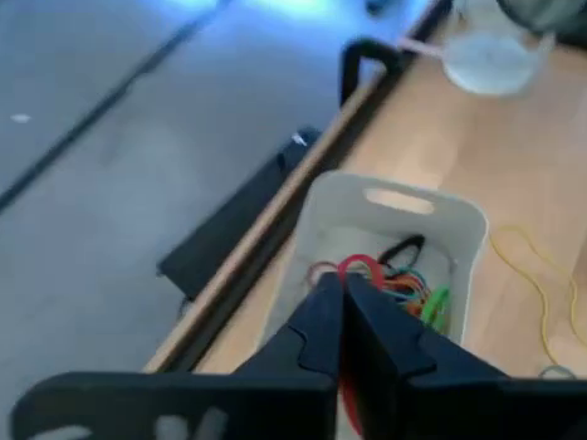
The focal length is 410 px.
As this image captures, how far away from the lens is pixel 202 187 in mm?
1393

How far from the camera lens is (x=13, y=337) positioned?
1180 mm

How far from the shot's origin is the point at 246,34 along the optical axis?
1765 mm

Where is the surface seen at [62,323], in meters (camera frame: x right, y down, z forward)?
(-0.677, 0.303, 1.191)

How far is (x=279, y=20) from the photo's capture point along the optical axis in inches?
70.69

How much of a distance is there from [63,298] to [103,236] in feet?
0.722

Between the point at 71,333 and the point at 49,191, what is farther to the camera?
the point at 49,191

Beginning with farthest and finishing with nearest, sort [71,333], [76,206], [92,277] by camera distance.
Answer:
[76,206]
[92,277]
[71,333]

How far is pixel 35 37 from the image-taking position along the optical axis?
73.95 inches

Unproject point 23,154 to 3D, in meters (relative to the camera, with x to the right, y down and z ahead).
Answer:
(-1.011, -0.247, 1.527)

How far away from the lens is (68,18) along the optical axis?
1932 mm

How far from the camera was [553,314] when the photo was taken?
0.344m

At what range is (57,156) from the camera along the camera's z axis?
1.507 meters

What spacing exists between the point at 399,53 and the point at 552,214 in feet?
0.821

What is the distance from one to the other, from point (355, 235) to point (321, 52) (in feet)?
4.805

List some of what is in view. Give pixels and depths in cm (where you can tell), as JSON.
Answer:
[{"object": "bin", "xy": [466, 231], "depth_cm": 33.6}, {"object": "red rubber band", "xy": [356, 265]}]

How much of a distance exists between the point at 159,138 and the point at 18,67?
837 millimetres

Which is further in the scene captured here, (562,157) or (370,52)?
(370,52)
